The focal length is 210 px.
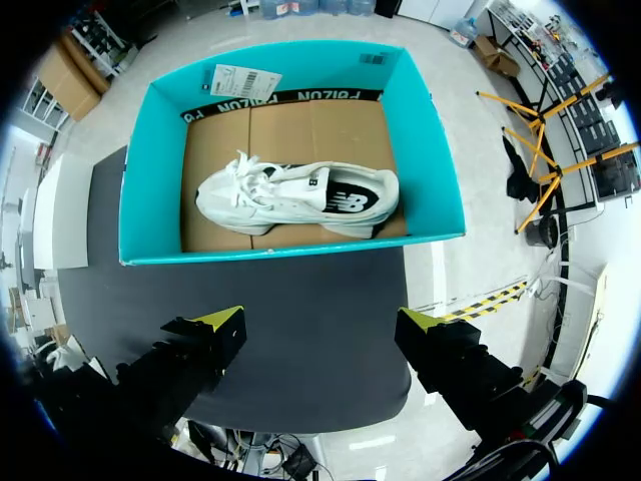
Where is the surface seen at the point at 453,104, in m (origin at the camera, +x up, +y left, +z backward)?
(1.056, -1.049, -1.216)

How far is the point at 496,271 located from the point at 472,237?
36.3cm

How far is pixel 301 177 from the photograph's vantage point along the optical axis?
9.41 inches

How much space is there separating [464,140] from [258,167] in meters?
1.595

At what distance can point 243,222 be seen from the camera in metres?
0.274

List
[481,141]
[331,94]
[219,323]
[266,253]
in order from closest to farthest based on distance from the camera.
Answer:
[219,323] < [266,253] < [331,94] < [481,141]

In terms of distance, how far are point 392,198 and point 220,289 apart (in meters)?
0.300

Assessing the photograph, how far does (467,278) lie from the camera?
1.127 metres

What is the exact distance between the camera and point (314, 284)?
1.084ft

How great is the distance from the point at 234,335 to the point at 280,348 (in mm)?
274

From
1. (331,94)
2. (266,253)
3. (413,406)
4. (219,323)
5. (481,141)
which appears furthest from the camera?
(481,141)

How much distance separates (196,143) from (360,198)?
12.76 inches

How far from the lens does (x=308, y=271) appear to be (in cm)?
33.1

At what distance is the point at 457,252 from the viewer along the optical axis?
44.67 inches

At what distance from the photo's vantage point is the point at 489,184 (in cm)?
117.6

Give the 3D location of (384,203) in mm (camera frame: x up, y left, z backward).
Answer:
(36, -69, -228)

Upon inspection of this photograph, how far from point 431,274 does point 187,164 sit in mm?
1248

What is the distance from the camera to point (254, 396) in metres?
0.312

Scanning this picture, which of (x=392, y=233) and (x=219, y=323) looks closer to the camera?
(x=219, y=323)

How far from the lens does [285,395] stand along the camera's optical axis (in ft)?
1.034

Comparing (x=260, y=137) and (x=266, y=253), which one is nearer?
(x=266, y=253)

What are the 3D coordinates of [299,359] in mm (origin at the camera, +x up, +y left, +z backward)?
(-212, 39, -322)

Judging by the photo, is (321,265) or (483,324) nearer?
(321,265)
